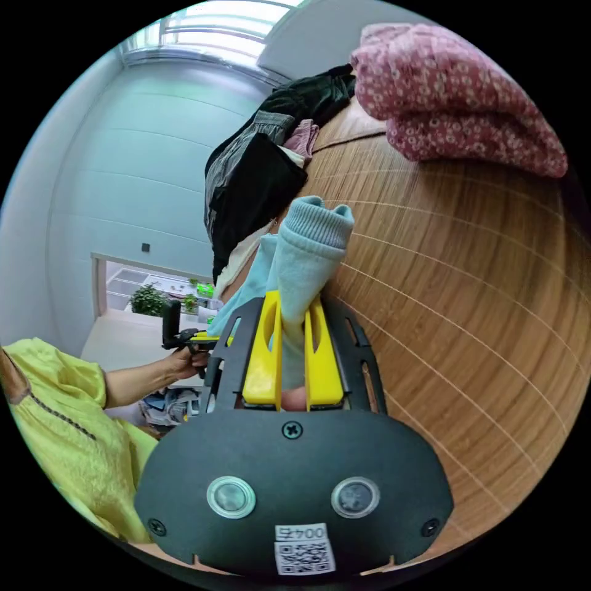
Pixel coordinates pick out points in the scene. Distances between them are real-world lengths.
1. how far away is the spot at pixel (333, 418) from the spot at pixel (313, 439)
1 centimetre
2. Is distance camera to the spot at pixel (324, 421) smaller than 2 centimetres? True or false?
false
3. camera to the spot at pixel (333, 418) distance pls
5 centimetres
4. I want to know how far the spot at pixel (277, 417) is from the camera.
5 centimetres
